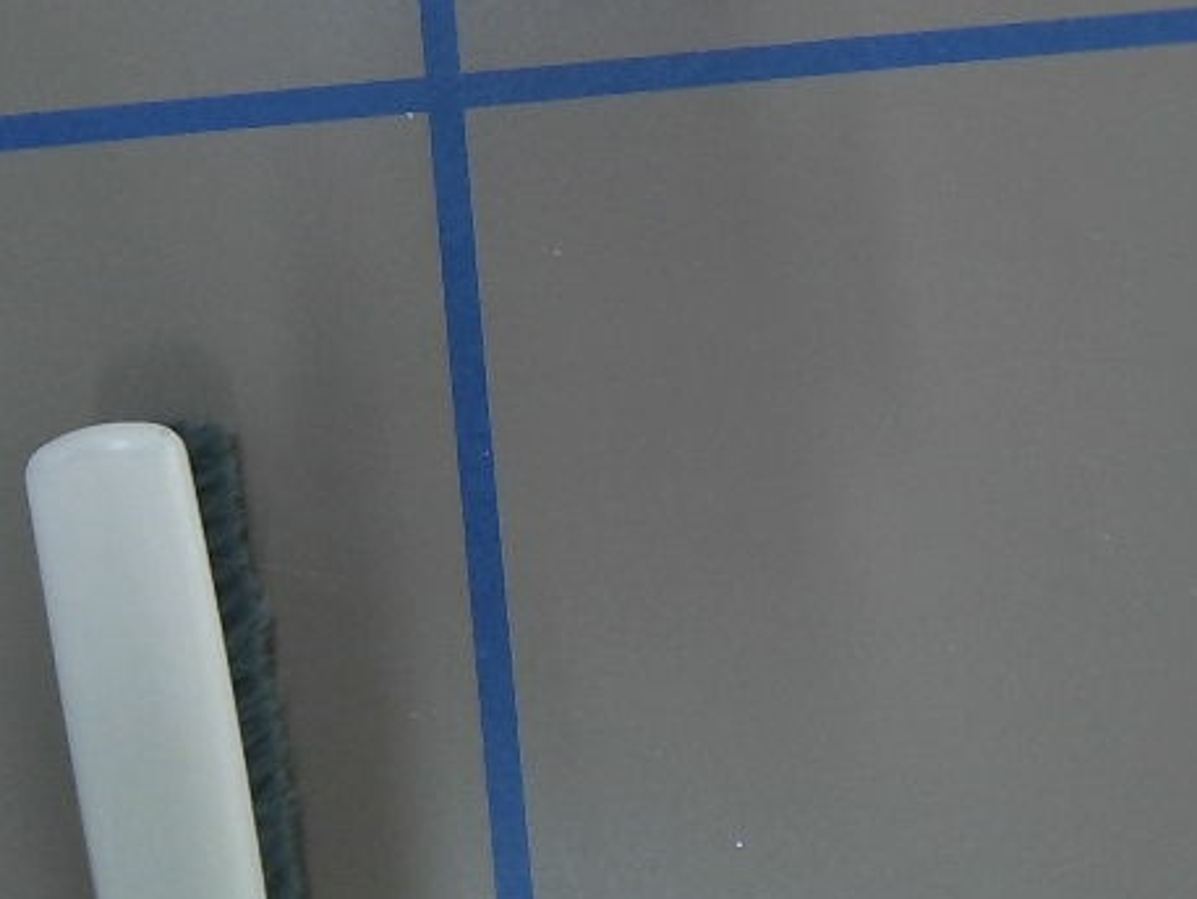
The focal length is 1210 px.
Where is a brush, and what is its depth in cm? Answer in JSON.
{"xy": [160, 628], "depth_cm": 29.5}
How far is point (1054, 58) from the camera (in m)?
0.34
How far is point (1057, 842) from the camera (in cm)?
33.2
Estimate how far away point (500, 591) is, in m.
0.33
